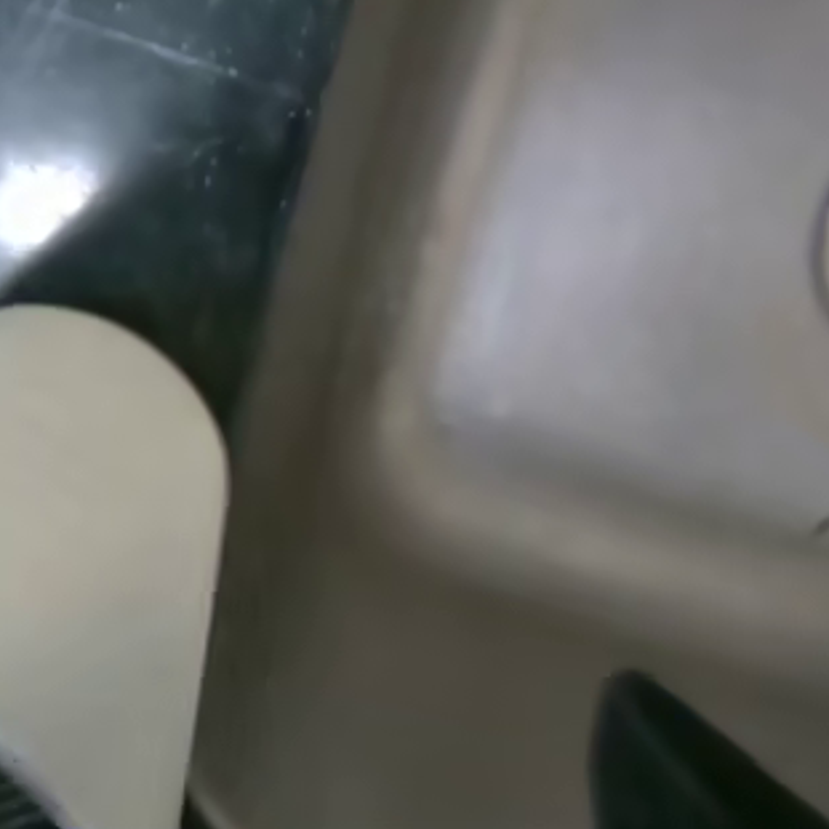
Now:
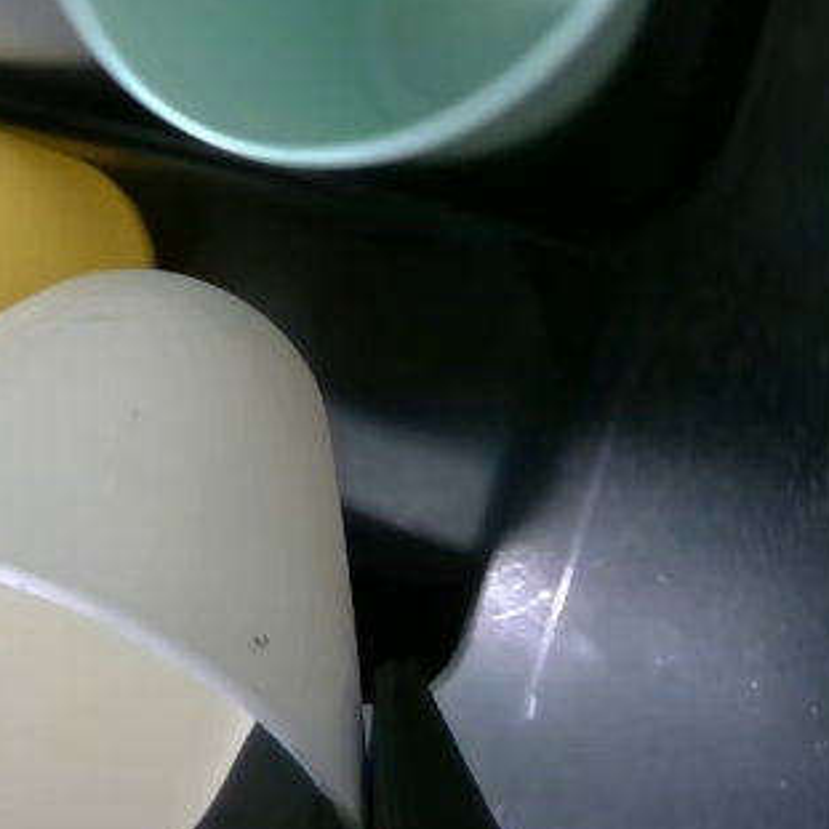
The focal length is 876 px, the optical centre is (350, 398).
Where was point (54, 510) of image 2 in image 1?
moved
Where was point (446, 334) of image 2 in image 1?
out of view
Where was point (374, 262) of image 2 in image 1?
out of view
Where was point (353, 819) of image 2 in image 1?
on the gripper
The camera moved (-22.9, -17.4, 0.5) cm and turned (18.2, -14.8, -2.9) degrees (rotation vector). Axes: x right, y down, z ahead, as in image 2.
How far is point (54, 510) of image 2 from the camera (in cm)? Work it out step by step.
Match in image 1: it moved, so can't triangulate
Depth by eye ≈ 6.4 cm
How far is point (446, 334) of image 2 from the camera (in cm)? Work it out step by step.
Match in image 1: out of view, so can't triangulate
Depth by eye ≈ 18.2 cm
